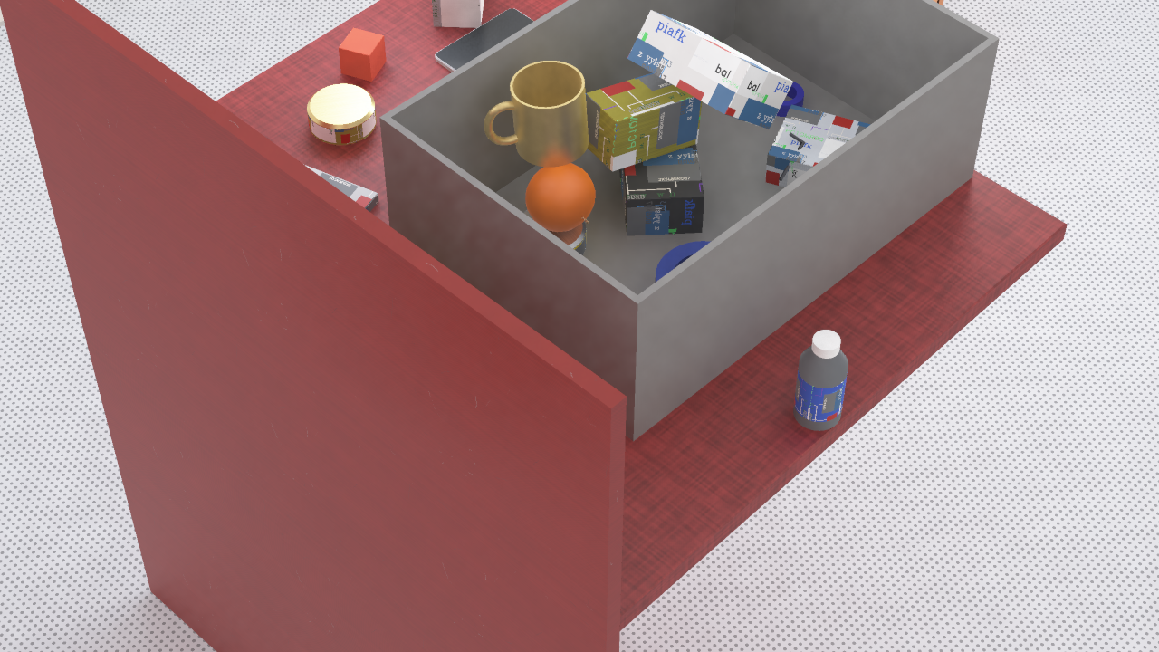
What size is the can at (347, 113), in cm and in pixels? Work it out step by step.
True size ≈ 8.4 cm
Opposite edges: (308, 118), (375, 110)
Size in pixels = √((375 - 308)² + (118 - 110)²) = 67 px
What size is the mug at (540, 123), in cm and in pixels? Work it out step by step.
True size ≈ 11.9 cm
Opposite edges: (522, 156), (572, 66)
Size in pixels = √((572 - 522)² + (156 - 66)²) = 103 px
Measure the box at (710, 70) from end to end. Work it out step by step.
True size ≈ 18.4 cm
Opposite edges: (639, 32), (779, 108)
Size in pixels = √((779 - 639)² + (108 - 32)²) = 159 px
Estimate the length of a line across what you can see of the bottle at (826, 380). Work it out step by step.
True size ≈ 5.2 cm
Opposite edges: (797, 377), (845, 383)
Size in pixels = √((845 - 797)² + (383 - 377)²) = 48 px
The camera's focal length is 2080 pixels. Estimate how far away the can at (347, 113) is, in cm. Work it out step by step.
Depth = focal length · true size / size in pixels = 2080 · 8.4 / 67 = 260.8 cm
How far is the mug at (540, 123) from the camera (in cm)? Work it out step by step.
Depth = focal length · true size / size in pixels = 2080 · 11.9 / 103 = 240.3 cm
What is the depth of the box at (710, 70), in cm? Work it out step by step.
Depth = focal length · true size / size in pixels = 2080 · 18.4 / 159 = 240.7 cm
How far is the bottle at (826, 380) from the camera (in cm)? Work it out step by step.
Depth = focal length · true size / size in pixels = 2080 · 5.2 / 48 = 225.3 cm
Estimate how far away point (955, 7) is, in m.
4.104
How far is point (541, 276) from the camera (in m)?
2.232
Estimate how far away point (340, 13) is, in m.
4.089
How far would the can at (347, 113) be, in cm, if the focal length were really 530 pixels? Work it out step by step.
Depth = focal length · true size / size in pixels = 530 · 8.4 / 67 = 66.4 cm
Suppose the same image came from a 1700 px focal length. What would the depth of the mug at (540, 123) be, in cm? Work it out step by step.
Depth = focal length · true size / size in pixels = 1700 · 11.9 / 103 = 196.4 cm
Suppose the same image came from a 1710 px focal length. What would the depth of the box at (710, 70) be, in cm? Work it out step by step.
Depth = focal length · true size / size in pixels = 1710 · 18.4 / 159 = 197.9 cm
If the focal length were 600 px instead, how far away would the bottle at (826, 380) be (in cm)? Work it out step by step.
Depth = focal length · true size / size in pixels = 600 · 5.2 / 48 = 65.0 cm
